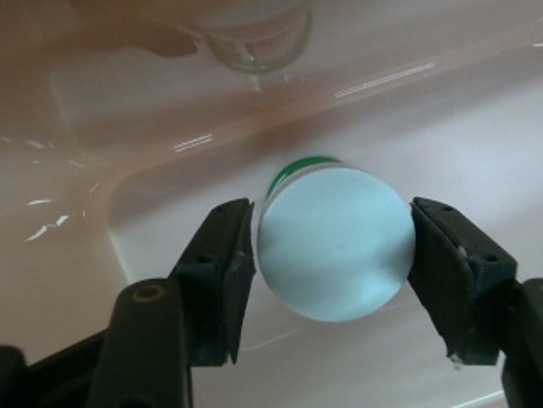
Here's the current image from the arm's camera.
Question: Judging from the image, how far is the pale-capped bottle @ column 335, row 242 from pixel column 202, row 77 in meters? Round it. Reply in plain English.
Answer: From the pale-capped bottle @ column 335, row 242 to pixel column 202, row 77 it is 0.09 m.

Question: In terms of distance to the camera, which is greater: the pale-capped bottle @ column 335, row 242 or pixel column 265, row 349? Reply in plain English.
Answer: When the pale-capped bottle @ column 335, row 242 and pixel column 265, row 349 are compared by camera distance, the farther is pixel column 265, row 349.

Question: What's the distance from my viewpoint to pixel column 489, row 220 in meters? Round it. Reply in plain English.
Answer: In this image, the depth of pixel column 489, row 220 is roughly 0.15 m.

Question: Would pixel column 201, row 281 be farther from the viewpoint than pixel column 537, row 130? Reply YES or NO.
Answer: NO

Question: If I'm looking through this camera, how far away is pixel column 204, row 272 in meters? Round it. Reply in plain English.
Answer: Looking through the camera, pixel column 204, row 272 is about 0.07 m away.

